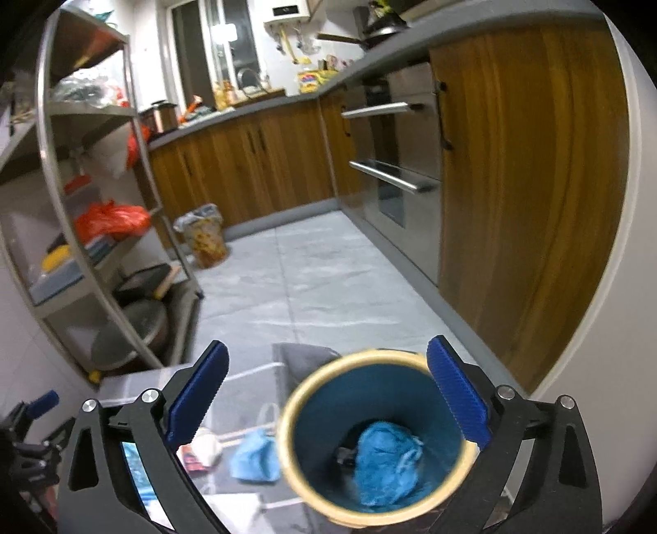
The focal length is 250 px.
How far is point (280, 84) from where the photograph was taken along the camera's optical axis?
1.560 m

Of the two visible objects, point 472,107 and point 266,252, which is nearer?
point 472,107

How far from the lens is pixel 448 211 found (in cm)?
53.6

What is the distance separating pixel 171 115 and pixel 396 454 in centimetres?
198.2

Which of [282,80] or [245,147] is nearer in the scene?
[245,147]

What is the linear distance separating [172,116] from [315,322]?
5.249ft

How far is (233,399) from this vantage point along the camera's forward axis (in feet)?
1.214

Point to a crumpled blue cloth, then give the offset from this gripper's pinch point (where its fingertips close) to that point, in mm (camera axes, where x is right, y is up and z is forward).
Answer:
(384,464), offset (103, -329, 239)

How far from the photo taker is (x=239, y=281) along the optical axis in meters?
1.138

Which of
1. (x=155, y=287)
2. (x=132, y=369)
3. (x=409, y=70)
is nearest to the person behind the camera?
(x=409, y=70)

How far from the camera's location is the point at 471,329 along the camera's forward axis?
0.568 metres

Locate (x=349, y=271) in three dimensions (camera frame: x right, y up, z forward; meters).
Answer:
(0.083, 0.000, 1.045)

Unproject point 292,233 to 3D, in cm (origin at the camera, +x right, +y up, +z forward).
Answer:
(-21.8, 22.4, 147.1)

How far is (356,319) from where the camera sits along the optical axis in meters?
0.810

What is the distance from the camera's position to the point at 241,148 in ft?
4.209

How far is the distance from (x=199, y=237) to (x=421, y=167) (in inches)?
43.72

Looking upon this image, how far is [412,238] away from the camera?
0.775 m

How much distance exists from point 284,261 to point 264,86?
4.839ft

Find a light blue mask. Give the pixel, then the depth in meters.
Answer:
[255,456], 0.254 meters
